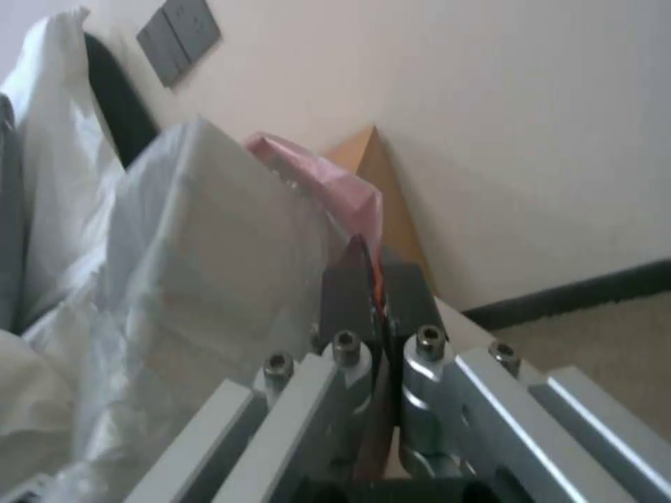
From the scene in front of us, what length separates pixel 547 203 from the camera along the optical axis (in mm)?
608

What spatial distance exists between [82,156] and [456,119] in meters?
0.717

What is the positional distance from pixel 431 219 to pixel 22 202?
0.777 m

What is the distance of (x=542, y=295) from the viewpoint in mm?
687

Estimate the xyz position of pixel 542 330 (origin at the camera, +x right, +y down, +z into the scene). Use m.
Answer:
(0.424, 0.121, 0.694)

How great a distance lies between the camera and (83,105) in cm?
66.7

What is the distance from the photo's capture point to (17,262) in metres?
0.618

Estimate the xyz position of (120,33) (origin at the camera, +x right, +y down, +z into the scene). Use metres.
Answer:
(-0.440, -0.334, 0.685)

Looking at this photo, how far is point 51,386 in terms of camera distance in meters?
0.463

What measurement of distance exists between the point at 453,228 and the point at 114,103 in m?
0.739

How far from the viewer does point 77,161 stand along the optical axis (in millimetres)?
662

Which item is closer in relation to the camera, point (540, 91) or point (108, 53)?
point (540, 91)

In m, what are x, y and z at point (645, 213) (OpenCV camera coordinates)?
(0.525, -0.049, 0.571)

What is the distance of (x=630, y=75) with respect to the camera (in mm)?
494

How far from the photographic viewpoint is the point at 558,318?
0.692m

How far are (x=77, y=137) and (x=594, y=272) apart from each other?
102.1 cm

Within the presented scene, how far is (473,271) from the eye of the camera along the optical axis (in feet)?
2.331

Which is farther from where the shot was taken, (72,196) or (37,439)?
(72,196)

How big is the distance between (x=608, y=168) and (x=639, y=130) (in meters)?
0.054

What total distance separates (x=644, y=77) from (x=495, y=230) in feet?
0.885

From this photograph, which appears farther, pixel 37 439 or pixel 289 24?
pixel 289 24
